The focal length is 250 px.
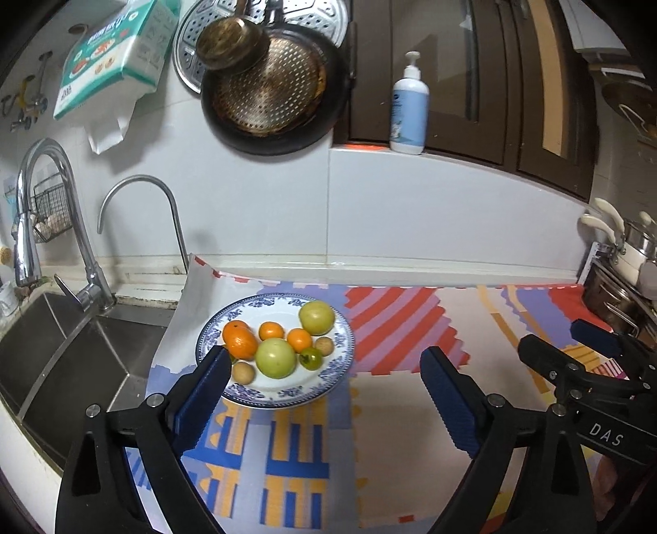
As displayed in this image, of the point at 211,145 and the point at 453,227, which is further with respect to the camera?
the point at 453,227

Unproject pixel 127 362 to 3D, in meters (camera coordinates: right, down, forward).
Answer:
(-0.329, 0.138, 0.306)

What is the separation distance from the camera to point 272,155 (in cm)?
35.8

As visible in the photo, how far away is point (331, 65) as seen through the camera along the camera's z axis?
251 millimetres

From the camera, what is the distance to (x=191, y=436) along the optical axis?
6.4cm

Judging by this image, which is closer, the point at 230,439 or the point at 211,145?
the point at 230,439

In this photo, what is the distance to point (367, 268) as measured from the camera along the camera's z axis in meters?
0.451

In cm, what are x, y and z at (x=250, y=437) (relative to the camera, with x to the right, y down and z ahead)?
(-7.8, 16.6, 21.9)

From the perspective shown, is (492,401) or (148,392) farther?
(148,392)

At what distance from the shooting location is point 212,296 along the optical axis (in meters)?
0.400

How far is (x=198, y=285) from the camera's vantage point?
371 millimetres

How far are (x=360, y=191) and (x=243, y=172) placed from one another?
0.194 metres

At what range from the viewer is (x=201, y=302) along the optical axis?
1.246 ft

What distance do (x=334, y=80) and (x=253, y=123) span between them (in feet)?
0.419

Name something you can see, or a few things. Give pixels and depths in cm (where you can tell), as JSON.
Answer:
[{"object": "pump bottle", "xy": [409, 107], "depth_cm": 31.5}, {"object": "blue-and-white plate", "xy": [340, 362], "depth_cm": 30.5}, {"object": "small dark green tomato", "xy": [310, 358], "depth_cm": 29.5}, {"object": "steel sink", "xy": [61, 362]}]

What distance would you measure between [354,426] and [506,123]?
609mm

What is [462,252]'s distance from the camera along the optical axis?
0.440 metres

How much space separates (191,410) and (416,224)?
42.5 cm
